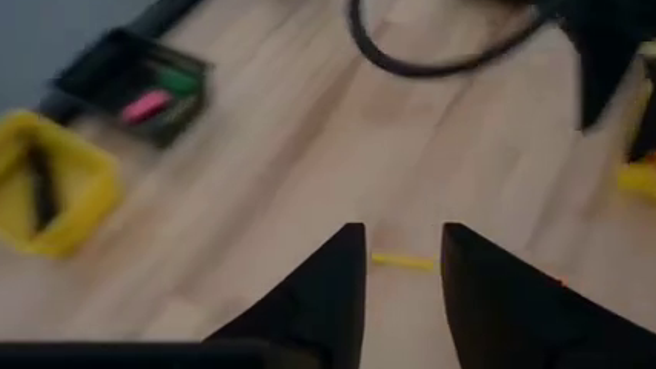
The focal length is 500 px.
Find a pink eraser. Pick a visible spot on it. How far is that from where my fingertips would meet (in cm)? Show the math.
Where the fingertips would meet: at (408, 249), depth ≈ 11.0 cm
Pink eraser: at (152, 102), depth ≈ 58.3 cm
Ahead = object depth - fingertip depth = 58.3 - 11.0 = 47.3 cm
Right of the fingertips ≈ -25.7 cm
Down from the fingertips ≈ -9.0 cm
Straight-line distance = √(ahead² + right² + down²) = √(47.3² + (-25.7)² + (-9.0)²) = 54.6 cm
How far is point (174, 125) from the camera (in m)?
0.551
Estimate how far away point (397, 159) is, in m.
0.540
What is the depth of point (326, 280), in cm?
7.6
